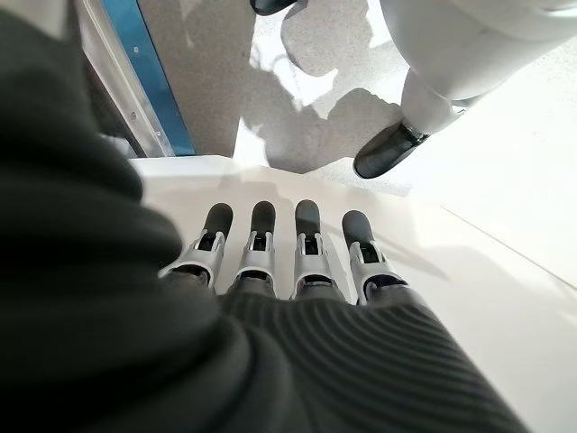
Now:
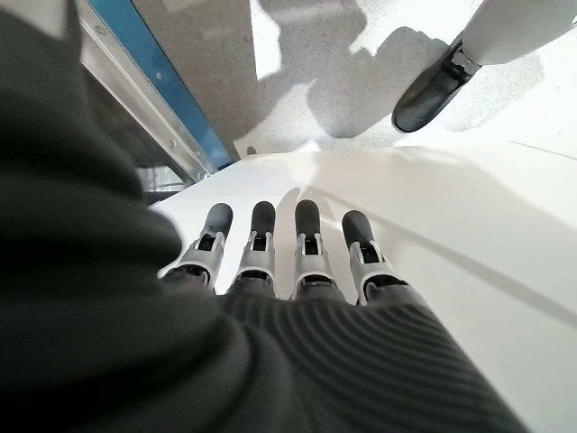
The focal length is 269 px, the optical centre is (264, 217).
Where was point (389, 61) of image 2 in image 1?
[359, 111]
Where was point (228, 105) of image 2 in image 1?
[212, 107]
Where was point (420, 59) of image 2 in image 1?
[386, 117]
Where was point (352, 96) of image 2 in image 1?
[323, 131]
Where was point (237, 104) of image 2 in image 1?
[221, 108]
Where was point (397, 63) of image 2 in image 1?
[366, 115]
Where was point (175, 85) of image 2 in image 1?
[151, 64]
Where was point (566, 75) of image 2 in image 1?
[507, 164]
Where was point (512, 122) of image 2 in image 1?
[451, 193]
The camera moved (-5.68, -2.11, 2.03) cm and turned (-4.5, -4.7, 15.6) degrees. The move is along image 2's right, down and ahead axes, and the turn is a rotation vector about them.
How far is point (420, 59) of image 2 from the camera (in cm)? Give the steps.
Same point in image 1: (386, 117)
Lens distortion: small
With the camera's turn undone = (386, 117) rotated by (4.5, 4.7, -15.6) degrees = (381, 53)
Parallax in x = 381 − 420 = -39 px
Pixels from centre = 381 − 264 = 117 px
Depth = (focal length × move right − pixels from centre × move ahead) ÷ parallax = (269 × (-5.68) − 117 × 2.03) ÷ (-39) = (-1527.92 − 237.51) ÷ (-39) = -1765.43 ÷ (-39) = 45.3 cm
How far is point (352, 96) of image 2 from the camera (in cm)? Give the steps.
Same point in image 1: (323, 131)
Lens distortion: small
With the camera's turn undone = (323, 131) rotated by (4.5, 4.7, -15.6) degrees = (319, 89)
Parallax in x = 319 − 352 = -33 px
Pixels from centre = 319 − 264 = 55 px
Depth = (focal length × move right − pixels from centre × move ahead) ÷ parallax = (269 × (-5.68) − 55 × 2.03) ÷ (-33) = (-1527.92 − 111.65) ÷ (-33) = -1639.57 ÷ (-33) = 49.7 cm
